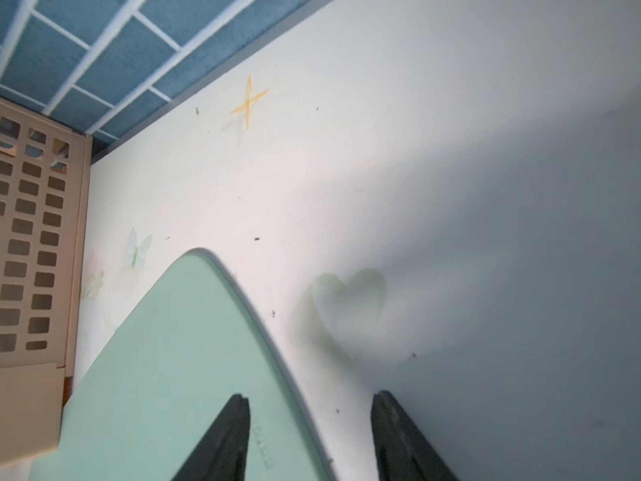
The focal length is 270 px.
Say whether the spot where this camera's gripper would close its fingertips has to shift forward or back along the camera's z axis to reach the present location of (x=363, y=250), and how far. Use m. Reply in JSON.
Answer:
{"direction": "forward", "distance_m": 0.025}

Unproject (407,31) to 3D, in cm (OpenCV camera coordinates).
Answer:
(4.0, -9.0, 13.0)

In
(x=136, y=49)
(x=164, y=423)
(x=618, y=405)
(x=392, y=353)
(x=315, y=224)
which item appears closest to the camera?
(x=618, y=405)

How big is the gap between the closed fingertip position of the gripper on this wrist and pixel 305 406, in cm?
2.8

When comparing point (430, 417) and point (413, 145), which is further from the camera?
point (413, 145)

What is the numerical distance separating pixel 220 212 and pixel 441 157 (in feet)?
0.428

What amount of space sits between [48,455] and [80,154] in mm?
293

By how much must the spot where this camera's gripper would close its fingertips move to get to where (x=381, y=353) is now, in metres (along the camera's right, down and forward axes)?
(0.026, -0.012, 0.012)

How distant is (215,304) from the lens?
157 mm

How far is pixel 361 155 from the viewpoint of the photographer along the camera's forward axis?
12.9 cm

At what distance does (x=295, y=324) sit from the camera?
5.02 inches

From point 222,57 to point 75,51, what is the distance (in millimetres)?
124

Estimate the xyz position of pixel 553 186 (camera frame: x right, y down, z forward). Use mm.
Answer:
(73, -16, 92)

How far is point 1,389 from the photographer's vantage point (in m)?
0.193

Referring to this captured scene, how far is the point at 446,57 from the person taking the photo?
0.118 metres

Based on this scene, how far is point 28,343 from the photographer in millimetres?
217

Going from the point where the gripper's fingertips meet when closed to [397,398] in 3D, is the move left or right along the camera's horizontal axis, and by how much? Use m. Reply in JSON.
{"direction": "right", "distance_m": 0.030}

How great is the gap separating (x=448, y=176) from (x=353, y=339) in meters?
0.070

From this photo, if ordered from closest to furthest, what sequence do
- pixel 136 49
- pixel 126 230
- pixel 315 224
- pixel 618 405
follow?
pixel 618 405 < pixel 315 224 < pixel 136 49 < pixel 126 230

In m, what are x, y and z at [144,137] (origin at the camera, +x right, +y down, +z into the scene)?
(-0.177, -0.096, 0.258)

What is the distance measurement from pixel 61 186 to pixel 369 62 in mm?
342

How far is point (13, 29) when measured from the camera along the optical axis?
189mm

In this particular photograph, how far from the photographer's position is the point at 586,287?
0.083 meters

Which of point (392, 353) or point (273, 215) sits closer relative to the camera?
point (392, 353)

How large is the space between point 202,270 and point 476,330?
0.150m

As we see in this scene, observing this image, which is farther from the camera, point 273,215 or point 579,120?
point 273,215

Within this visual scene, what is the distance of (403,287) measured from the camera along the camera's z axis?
0.351 feet
